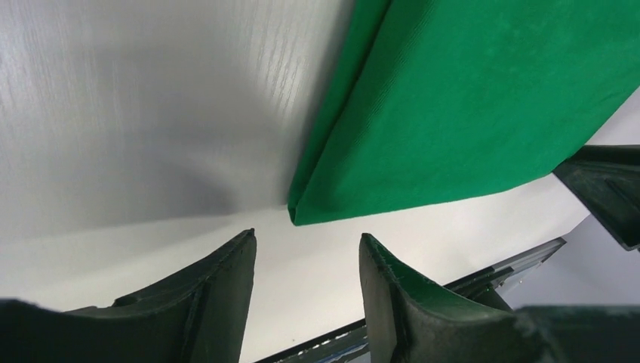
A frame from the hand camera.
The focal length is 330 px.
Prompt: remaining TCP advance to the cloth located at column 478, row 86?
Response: 2.3 inches

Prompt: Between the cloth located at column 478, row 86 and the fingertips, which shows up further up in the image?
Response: the cloth located at column 478, row 86

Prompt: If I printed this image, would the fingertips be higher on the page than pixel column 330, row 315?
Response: yes

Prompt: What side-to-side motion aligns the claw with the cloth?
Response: 3.3 inches right

